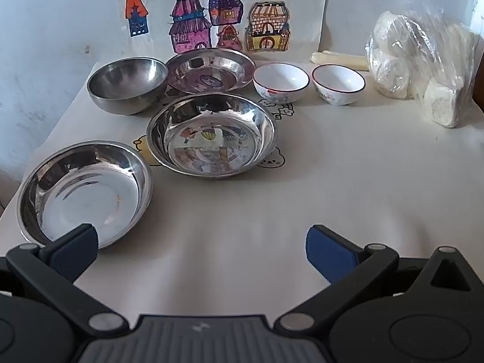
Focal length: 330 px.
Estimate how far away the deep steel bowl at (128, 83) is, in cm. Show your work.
Real size ≈ 11.9 cm
Opposite edges: (90, 97), (166, 76)
Size in the image = √((166 − 90)² + (97 − 76)²) = 79 px
Depth = focal length × real size / size in the image = 330 × 11.9 / 79 = 49.7 cm
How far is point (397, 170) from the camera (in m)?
0.371
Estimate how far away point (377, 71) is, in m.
0.478
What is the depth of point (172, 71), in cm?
54.3
